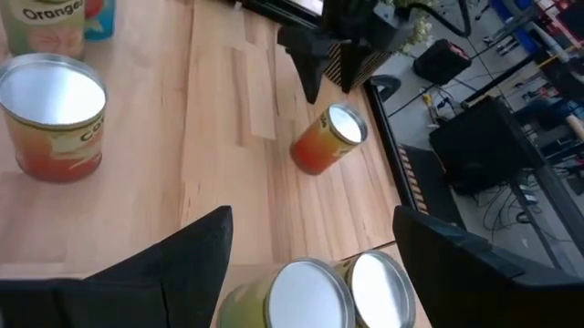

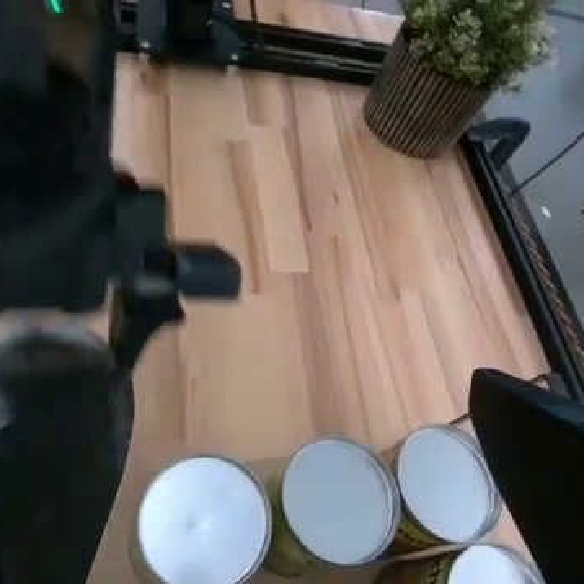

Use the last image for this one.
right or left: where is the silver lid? right
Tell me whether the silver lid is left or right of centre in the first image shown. left
